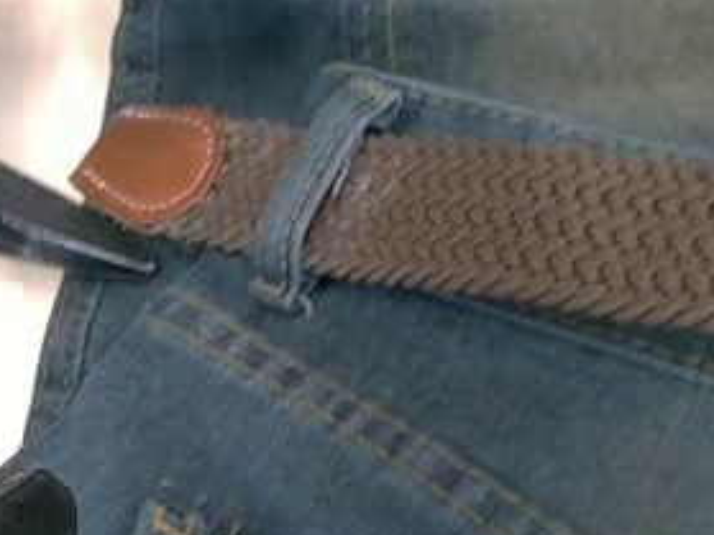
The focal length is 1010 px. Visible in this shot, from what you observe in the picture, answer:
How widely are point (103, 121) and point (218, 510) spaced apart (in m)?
0.117

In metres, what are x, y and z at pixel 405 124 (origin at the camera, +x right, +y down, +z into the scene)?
(0.010, -0.030, 0.217)

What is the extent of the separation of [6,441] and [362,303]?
0.095 m

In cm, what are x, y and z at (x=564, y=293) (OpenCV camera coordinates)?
(3.7, 0.5, 17.9)

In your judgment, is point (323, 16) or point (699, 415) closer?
point (699, 415)

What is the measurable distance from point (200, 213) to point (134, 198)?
1.6 centimetres

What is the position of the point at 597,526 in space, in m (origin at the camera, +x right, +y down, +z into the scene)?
(0.041, 0.044, 0.165)

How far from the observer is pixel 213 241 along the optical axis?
21.9cm

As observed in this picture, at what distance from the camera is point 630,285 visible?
17.4 cm

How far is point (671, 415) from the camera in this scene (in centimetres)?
17.1

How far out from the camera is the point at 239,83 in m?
0.248

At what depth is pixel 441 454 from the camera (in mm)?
183

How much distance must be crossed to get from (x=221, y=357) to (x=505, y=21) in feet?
0.306

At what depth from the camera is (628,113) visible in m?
0.204

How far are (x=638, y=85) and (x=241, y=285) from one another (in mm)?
91

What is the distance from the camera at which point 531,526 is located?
16.9cm

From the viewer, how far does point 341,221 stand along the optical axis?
20.6 cm

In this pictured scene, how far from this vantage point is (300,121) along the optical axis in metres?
0.232

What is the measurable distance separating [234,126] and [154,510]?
0.086 meters

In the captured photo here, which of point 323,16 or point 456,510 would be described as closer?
point 456,510
